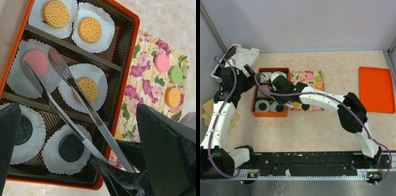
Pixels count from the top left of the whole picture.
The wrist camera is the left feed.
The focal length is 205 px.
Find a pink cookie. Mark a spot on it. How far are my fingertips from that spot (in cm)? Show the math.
Where the fingertips would meet: at (77, 109), depth ~ 14.9 cm
Pink cookie: at (36, 62), depth ~ 33.9 cm
Forward = object depth - fingertip depth = 33.9 - 14.9 = 19.0 cm
Right of the fingertips ~ -6.9 cm
Down from the fingertips ~ -5.3 cm
Distance = sqrt(forward**2 + right**2 + down**2) = sqrt(19.0**2 + (-6.9)**2 + (-5.3)**2) = 20.9 cm
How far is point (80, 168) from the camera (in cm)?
35.9
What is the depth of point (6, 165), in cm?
12.3
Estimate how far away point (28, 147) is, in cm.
32.3
